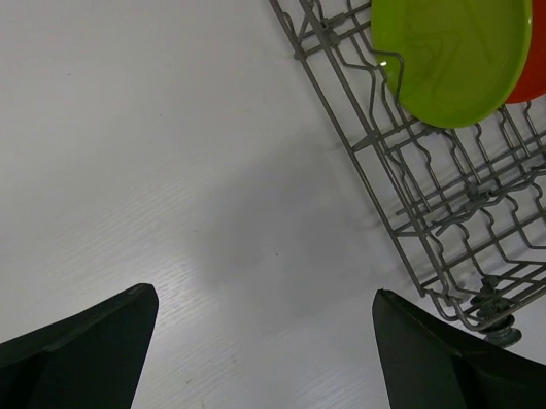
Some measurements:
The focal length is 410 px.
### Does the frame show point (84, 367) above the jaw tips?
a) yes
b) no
b)

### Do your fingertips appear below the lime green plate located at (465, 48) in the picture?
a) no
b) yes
b)

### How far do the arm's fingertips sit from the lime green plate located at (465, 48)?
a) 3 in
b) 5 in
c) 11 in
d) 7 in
c)

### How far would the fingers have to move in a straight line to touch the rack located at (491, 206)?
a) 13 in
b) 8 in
a)

